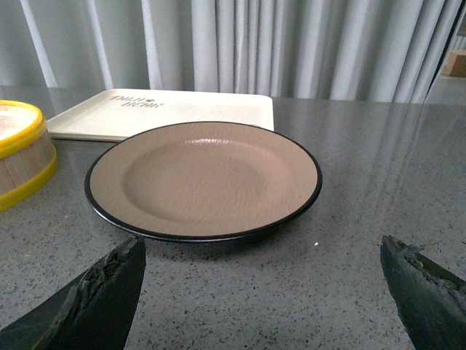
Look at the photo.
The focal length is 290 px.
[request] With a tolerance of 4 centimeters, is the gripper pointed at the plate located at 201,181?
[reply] Nope
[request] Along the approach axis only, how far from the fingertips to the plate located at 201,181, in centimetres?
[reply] 19.0
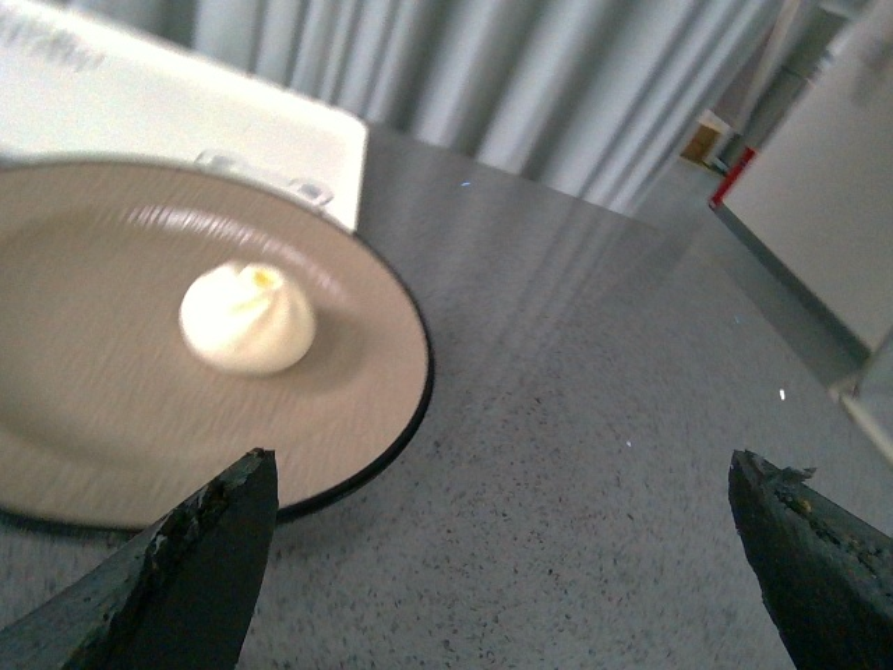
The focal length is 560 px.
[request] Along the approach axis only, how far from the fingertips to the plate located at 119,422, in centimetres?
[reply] 8.9
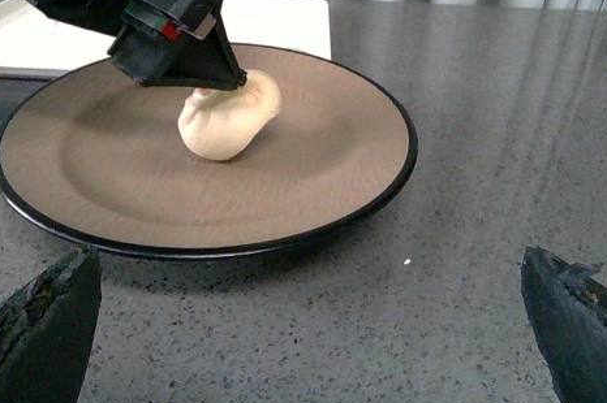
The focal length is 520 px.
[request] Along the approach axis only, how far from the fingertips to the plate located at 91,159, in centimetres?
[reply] 16.8
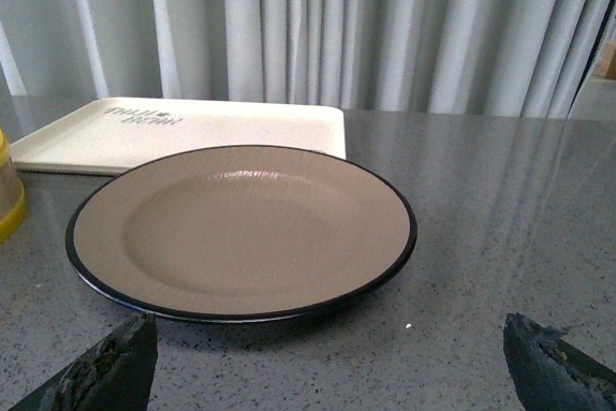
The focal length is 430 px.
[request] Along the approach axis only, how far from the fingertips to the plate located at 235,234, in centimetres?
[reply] 19.1
